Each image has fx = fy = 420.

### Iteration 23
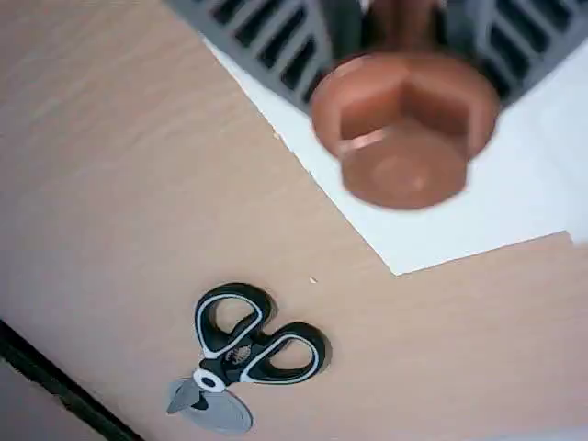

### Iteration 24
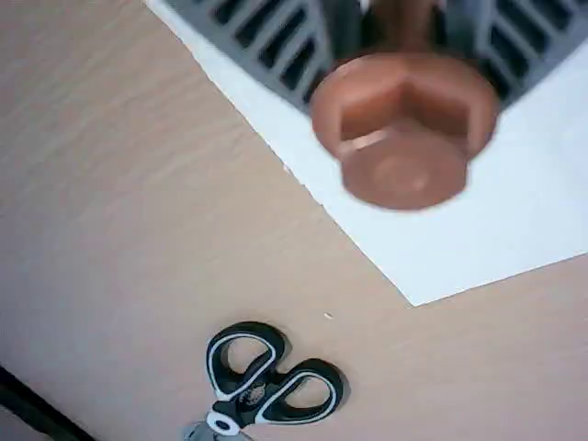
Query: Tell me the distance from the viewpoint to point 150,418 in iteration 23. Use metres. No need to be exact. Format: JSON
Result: {"answer_m": 0.27}
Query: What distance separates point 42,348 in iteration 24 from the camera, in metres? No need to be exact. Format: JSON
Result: {"answer_m": 0.24}
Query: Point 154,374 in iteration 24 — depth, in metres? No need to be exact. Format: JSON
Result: {"answer_m": 0.25}
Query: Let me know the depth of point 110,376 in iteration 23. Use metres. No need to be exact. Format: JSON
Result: {"answer_m": 0.27}
